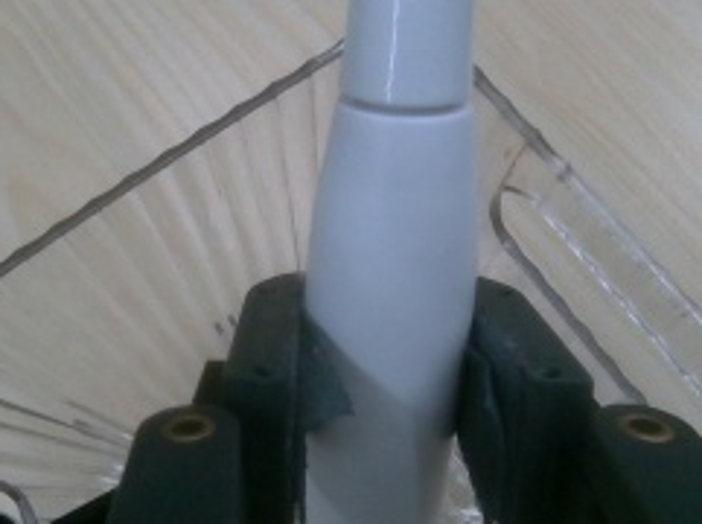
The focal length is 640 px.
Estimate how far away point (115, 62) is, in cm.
23.3
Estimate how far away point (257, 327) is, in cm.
8.6
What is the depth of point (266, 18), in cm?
24.0
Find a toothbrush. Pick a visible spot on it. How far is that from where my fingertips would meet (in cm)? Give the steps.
Where the fingertips would meet: at (369, 319), depth: about 11.2 cm
Toothbrush: at (394, 225), depth: about 8.0 cm
Forward = object depth - fingertip depth = 8.0 - 11.2 = -3.2 cm
Right of the fingertips: about 0.1 cm
Down from the fingertips: about -1.4 cm
Straight-line distance = sqrt(forward^2 + right^2 + down^2) = sqrt((-3.2)^2 + 0.1^2 + (-1.4)^2) = 3.5 cm
